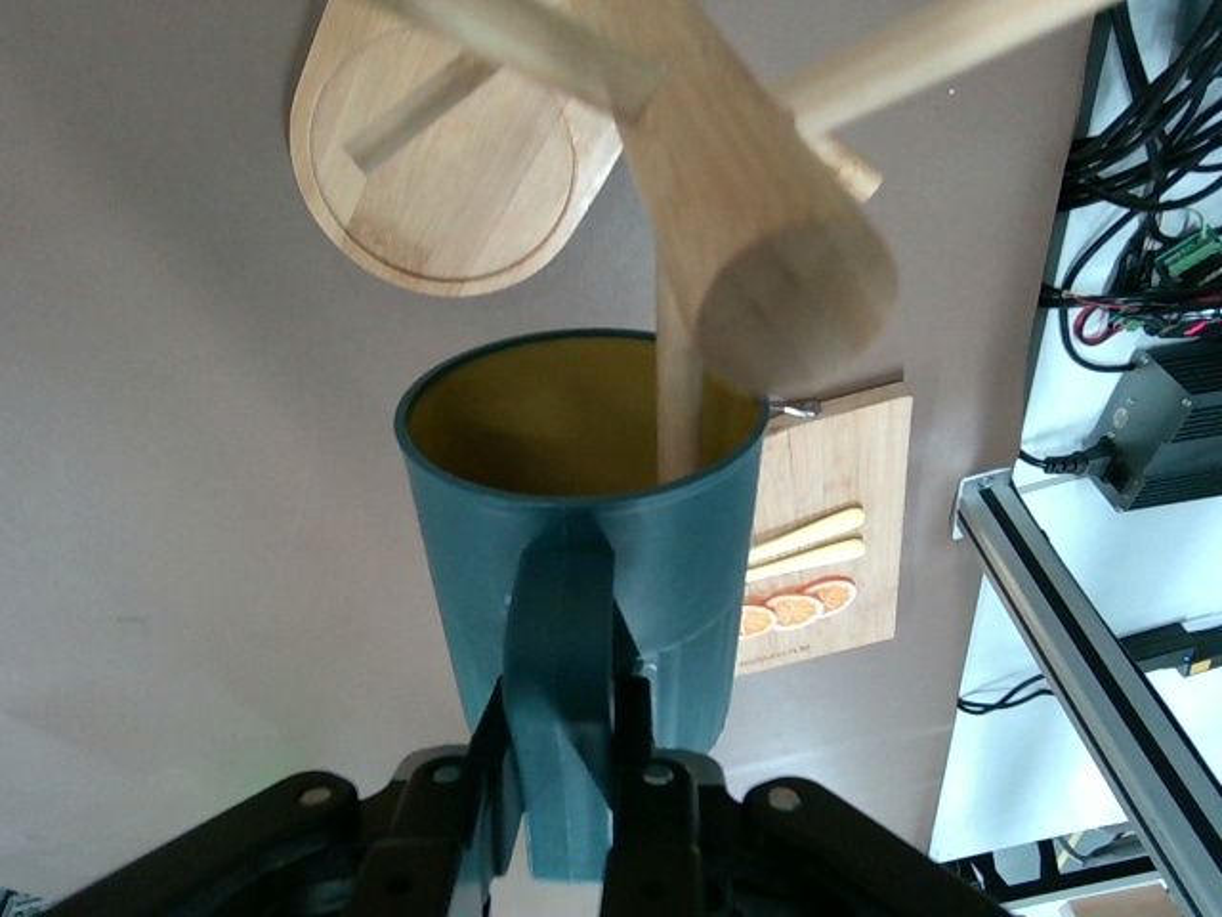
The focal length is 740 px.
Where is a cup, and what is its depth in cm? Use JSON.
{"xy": [579, 572], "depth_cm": 12.6}
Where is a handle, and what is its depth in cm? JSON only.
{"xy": [850, 549], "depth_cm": 59.0}
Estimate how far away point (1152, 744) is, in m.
0.436
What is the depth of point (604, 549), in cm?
13.1
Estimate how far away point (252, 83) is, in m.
0.316
